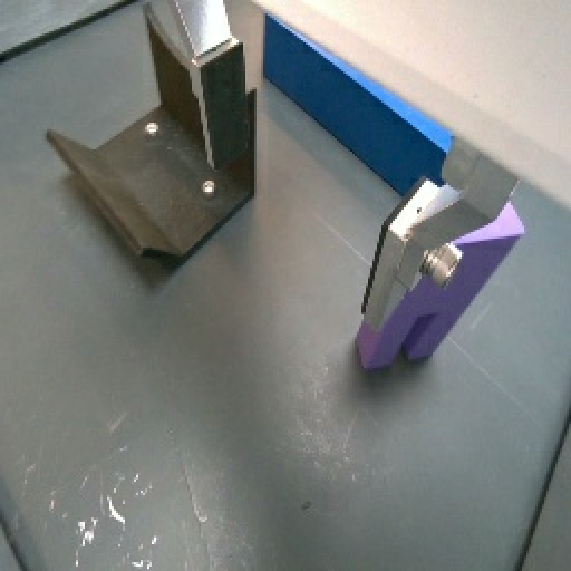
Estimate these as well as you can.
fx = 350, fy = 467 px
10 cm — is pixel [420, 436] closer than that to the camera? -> No
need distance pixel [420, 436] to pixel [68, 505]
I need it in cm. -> 20.7 cm
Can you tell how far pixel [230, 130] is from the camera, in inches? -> 6.7 in
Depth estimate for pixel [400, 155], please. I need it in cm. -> 28.8 cm
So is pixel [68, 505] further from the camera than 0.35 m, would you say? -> No
